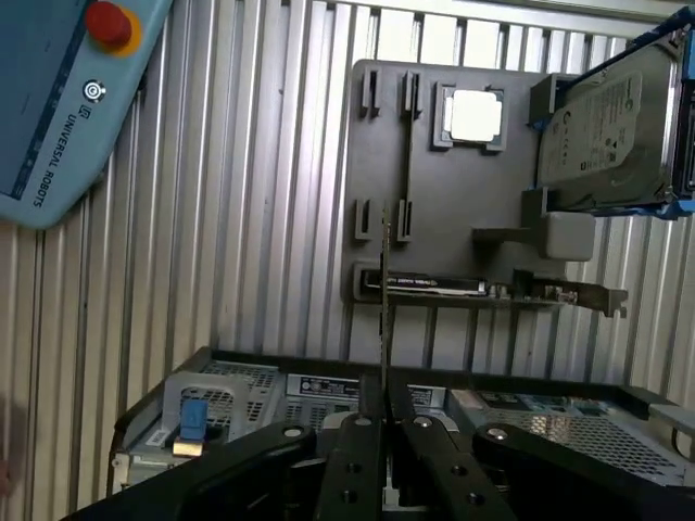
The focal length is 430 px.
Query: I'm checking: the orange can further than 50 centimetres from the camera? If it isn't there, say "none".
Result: none
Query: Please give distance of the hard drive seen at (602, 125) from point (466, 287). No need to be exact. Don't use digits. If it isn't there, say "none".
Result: fifteen centimetres
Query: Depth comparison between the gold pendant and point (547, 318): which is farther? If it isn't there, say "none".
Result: none
